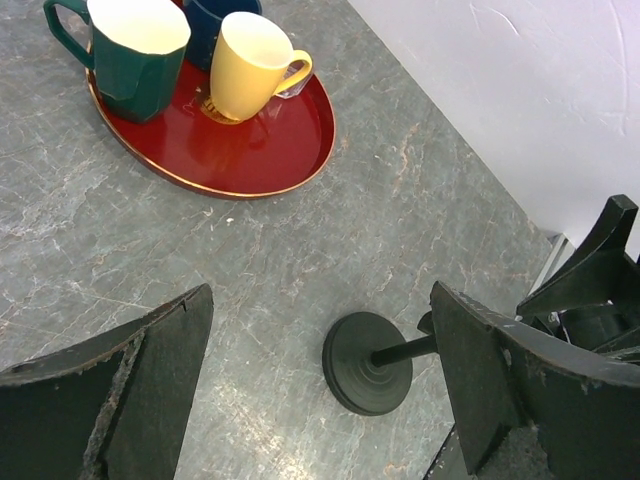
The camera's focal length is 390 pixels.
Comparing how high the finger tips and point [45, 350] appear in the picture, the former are higher.
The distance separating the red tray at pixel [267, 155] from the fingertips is 37.7cm.
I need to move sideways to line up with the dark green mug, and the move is 16.4cm left.
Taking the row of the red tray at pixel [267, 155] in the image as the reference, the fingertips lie below it.
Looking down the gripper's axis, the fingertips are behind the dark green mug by 25.8cm.
